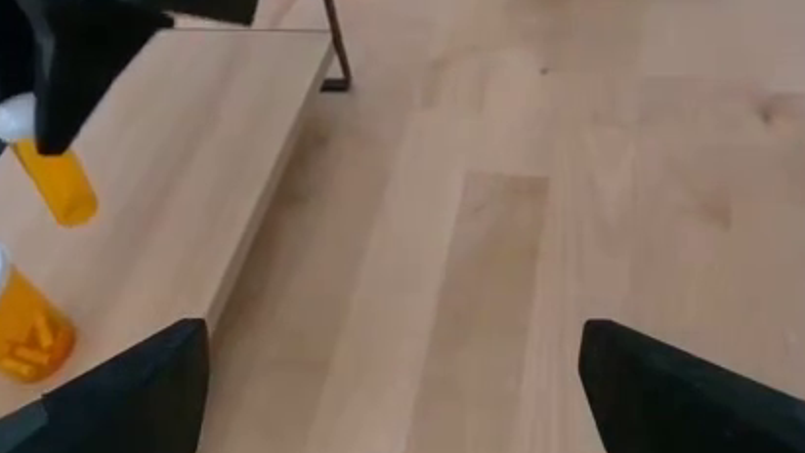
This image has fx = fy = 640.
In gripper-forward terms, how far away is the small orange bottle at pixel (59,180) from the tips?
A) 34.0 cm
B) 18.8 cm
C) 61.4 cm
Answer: B
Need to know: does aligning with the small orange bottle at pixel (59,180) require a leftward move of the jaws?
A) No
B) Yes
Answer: B
